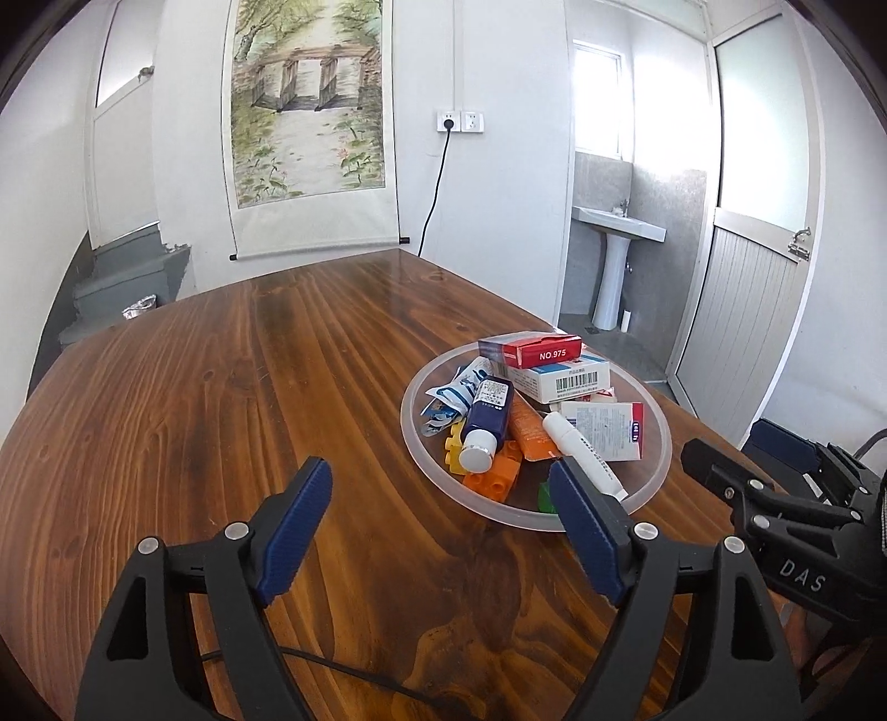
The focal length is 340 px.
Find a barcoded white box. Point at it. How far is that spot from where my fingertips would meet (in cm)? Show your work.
Where the fingertips would meet: at (437, 459), depth ≈ 13.1 cm
Barcoded white box: at (566, 380), depth ≈ 23.7 cm
Forward = object depth − fingertip depth = 23.7 − 13.1 = 10.6 cm
Right of the fingertips ≈ 9.4 cm
Down from the fingertips ≈ -2.7 cm
Distance = √(forward² + right² + down²) = √(10.6² + 9.4² + (-2.7)²) = 14.4 cm
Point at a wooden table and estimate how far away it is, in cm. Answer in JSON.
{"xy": [232, 400], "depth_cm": 32.0}
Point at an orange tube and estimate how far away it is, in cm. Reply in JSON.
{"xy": [530, 430], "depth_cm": 23.4}
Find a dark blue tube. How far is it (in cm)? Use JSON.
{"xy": [488, 416], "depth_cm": 22.0}
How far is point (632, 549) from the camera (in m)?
0.064
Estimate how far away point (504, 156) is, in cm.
105.4
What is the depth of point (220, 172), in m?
1.022
